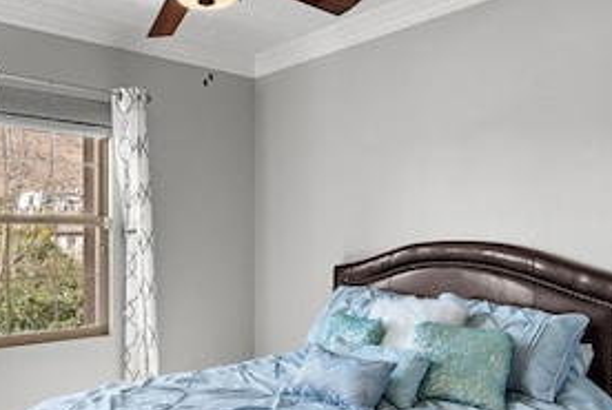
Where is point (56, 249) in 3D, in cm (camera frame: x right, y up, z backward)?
(-152, -27, -354)

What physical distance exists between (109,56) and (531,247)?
2.60 meters

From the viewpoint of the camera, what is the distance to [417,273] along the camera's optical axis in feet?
11.5

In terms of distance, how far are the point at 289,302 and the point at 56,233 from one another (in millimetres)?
1642

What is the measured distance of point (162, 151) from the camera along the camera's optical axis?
13.2 feet

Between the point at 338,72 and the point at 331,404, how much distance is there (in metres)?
2.30

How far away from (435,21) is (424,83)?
33 cm

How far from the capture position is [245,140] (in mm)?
4511

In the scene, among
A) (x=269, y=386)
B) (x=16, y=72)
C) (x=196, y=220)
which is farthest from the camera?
(x=196, y=220)

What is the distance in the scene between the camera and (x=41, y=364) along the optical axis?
3.37 m

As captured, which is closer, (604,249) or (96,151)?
(604,249)

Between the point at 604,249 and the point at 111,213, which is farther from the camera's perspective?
the point at 111,213

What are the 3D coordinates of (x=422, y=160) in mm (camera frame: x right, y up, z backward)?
(615, 237, -3659)

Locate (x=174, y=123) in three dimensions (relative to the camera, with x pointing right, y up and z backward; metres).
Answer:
(-0.90, 0.54, -4.08)

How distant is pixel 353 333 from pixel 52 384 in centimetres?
181

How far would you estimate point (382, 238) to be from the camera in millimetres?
3804

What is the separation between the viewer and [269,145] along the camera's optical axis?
4.50 meters

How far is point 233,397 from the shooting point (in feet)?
8.18

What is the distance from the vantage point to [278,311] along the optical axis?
4353mm

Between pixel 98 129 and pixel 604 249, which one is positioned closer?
pixel 604 249

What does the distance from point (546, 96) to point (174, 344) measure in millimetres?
2581

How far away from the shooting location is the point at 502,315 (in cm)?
293

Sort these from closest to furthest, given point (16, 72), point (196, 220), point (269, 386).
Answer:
1. point (269, 386)
2. point (16, 72)
3. point (196, 220)
